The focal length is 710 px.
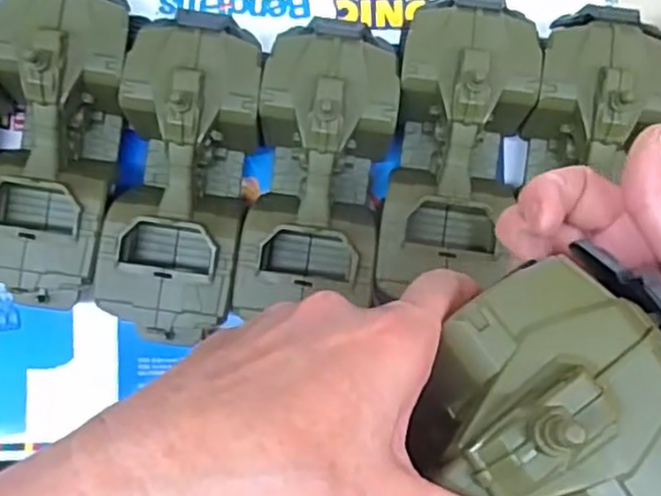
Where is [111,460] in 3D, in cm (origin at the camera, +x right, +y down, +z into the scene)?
(-4.7, 4.5, 15.3)

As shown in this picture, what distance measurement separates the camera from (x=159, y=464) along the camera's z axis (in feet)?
0.494

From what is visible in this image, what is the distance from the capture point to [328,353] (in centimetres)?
18.2

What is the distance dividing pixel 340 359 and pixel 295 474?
34mm

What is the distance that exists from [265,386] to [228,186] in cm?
28.8

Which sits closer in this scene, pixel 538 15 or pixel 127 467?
pixel 127 467

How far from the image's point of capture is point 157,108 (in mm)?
400

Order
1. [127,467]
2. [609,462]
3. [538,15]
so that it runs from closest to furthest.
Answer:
[127,467] → [609,462] → [538,15]

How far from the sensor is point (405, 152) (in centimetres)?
44.6

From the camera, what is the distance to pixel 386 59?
405 millimetres

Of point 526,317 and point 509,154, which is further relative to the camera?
point 509,154

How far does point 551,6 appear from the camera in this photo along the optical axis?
46.5 cm

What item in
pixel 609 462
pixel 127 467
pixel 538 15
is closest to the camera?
pixel 127 467

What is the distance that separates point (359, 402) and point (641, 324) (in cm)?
9.4

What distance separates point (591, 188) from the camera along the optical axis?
10.20 inches

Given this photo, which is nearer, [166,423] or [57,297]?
[166,423]

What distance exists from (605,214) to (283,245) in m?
0.217

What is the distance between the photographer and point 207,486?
14.8 cm

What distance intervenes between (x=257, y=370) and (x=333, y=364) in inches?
0.75

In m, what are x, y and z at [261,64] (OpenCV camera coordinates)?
(-0.040, -0.106, 0.406)

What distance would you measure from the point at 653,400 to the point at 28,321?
398 millimetres

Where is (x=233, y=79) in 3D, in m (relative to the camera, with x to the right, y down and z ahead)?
(-0.055, -0.096, 0.403)

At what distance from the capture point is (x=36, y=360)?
1.567ft
